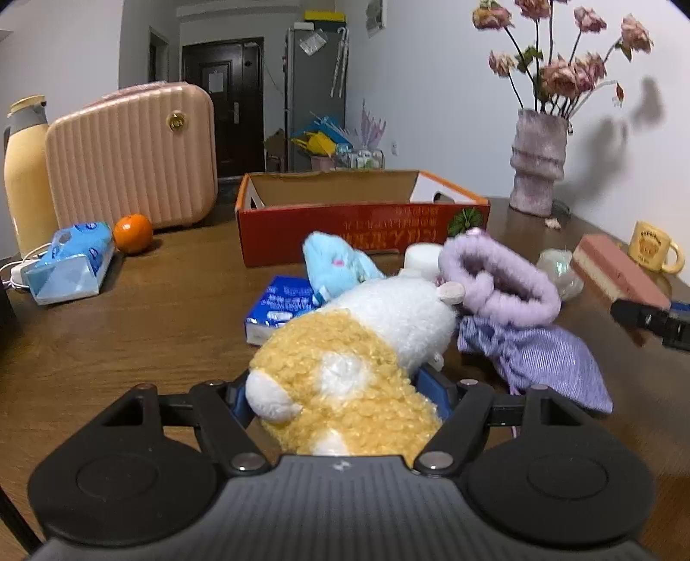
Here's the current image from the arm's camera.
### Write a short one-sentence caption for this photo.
A black gripper reaches toward a fluffy yellow and white plush on a cluttered wooden table.

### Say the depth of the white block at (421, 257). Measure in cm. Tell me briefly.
33.2 centimeters, roughly.

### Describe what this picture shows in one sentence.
A wooden table holds soft toys, an open red box, a pink case, an orange fruit, a yellow mug and a vase of dried pink flowers, with black gripper parts in the foreground and another at the right holding a pinkish-brown block.

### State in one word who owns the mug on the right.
Unknown

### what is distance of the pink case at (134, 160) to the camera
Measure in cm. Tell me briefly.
I'd say 39.7 centimeters.

